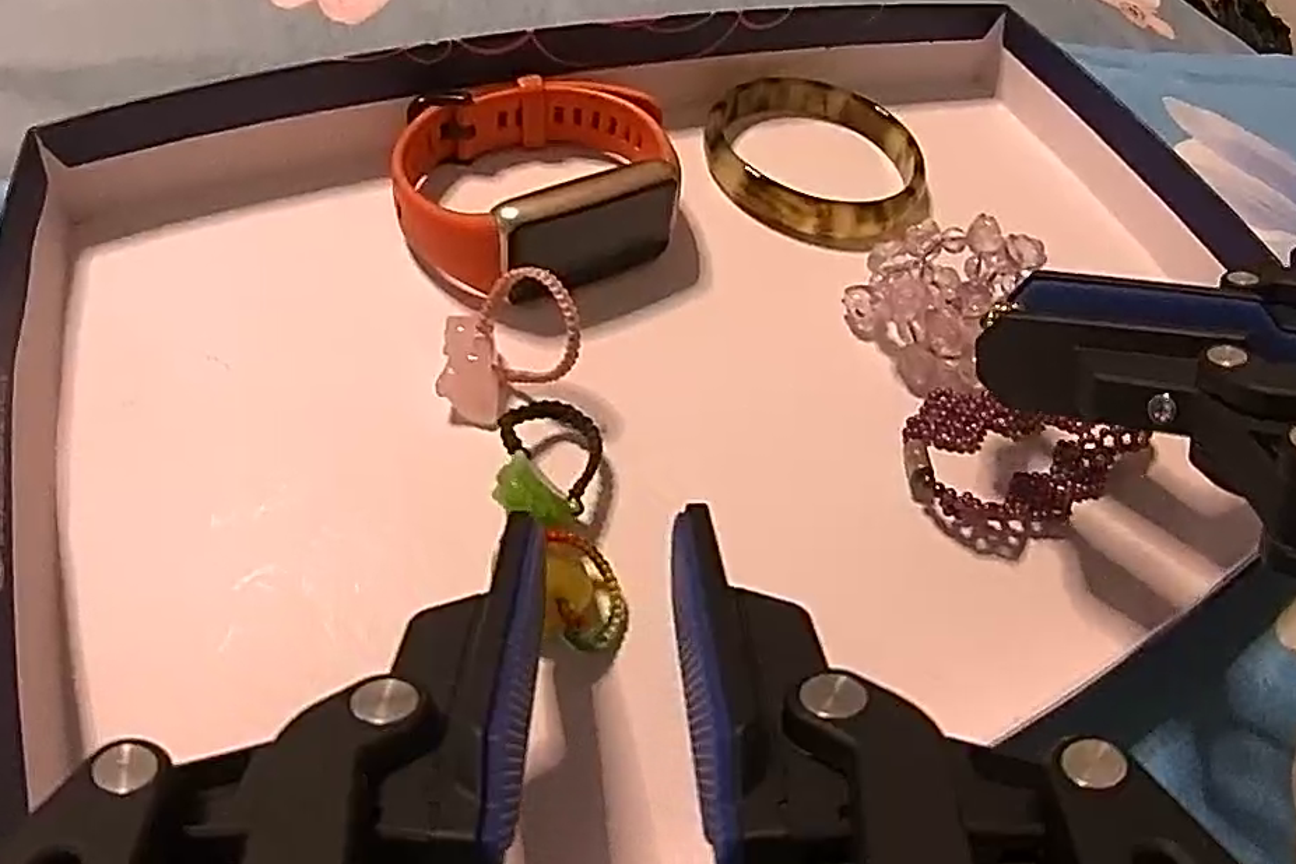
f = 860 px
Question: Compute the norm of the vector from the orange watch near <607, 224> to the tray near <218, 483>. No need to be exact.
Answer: around 4 inches

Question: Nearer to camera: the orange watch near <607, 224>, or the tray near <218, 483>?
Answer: the tray

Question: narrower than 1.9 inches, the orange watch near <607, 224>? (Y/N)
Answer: N

